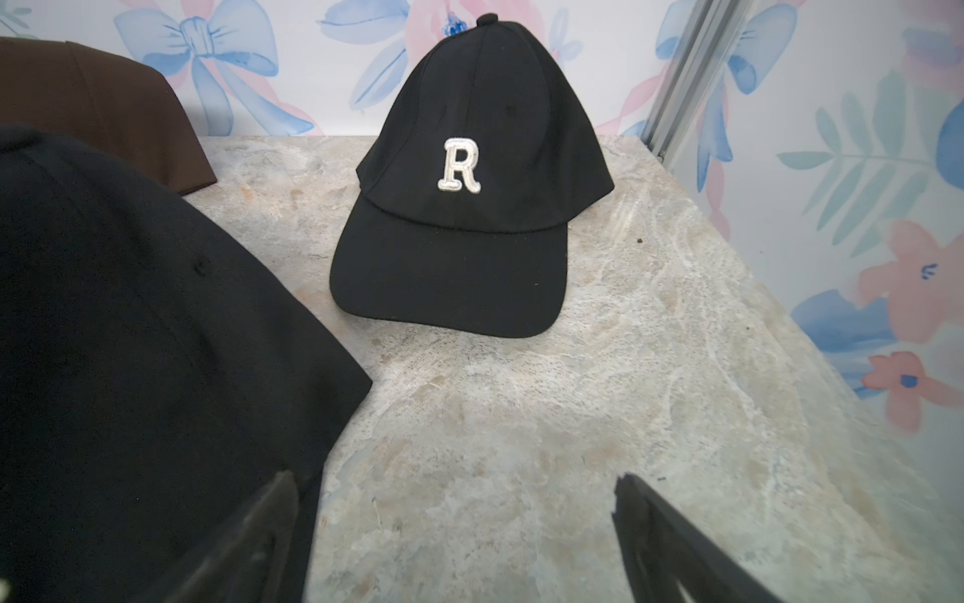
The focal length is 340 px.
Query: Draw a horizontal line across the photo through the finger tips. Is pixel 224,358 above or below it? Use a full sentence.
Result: Pixel 224,358 appears above the finger tips in the photo.
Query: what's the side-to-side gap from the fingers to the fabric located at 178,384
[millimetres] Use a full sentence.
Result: The lateral shift required before the jaws line up with the fabric located at 178,384 is 121mm left.
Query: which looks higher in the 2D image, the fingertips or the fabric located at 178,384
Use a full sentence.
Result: In the 2D image, the fabric located at 178,384 appears higher than the fingertips.
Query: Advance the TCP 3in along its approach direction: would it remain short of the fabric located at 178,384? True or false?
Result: False.
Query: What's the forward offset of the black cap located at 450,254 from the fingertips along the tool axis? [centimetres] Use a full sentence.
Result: The gripper's remaining advance to be level with the black cap located at 450,254 is 15.5cm.
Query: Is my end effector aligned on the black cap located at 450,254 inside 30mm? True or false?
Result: True.
